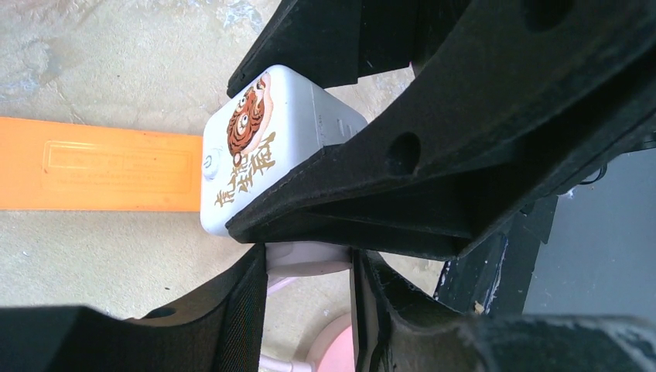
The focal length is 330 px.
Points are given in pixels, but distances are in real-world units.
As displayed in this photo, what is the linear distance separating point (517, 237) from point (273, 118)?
13.75 inches

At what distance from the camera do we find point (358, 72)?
141 millimetres

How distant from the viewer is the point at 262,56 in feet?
0.407

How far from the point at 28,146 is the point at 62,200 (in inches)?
1.32

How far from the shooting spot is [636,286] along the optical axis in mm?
458

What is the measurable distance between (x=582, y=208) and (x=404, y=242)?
0.437 m

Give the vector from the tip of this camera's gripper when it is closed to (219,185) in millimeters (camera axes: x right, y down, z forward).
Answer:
(-35, -26, -23)

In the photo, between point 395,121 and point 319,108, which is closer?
point 395,121

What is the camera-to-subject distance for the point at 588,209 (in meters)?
0.432

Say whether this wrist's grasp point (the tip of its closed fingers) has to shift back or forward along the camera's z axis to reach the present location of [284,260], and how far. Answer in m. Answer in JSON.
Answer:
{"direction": "back", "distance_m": 0.022}

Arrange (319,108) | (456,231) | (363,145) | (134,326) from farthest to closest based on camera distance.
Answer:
(319,108) > (456,231) > (363,145) > (134,326)

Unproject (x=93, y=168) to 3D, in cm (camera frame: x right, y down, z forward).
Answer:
(-13.9, -1.2, 19.1)

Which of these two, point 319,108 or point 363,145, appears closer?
point 363,145

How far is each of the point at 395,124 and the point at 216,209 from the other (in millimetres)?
84

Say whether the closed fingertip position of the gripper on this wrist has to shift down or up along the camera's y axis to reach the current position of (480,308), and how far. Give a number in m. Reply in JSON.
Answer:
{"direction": "down", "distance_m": 0.096}

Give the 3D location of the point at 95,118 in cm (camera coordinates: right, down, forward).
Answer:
(-16.0, -4.7, 22.1)

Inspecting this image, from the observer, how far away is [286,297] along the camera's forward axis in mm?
261

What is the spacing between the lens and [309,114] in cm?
12.2

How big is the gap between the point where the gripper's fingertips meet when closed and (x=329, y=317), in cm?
14.9

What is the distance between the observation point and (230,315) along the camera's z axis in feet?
0.280

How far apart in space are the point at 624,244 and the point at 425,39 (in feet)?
1.711

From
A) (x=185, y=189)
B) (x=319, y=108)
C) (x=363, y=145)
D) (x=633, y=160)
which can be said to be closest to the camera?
(x=363, y=145)

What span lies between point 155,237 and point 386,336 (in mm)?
195

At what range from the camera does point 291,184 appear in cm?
8.9

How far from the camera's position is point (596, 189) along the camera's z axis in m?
0.446

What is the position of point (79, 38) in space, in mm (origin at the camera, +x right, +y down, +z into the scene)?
(-172, -102, 222)

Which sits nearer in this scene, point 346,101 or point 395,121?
point 395,121
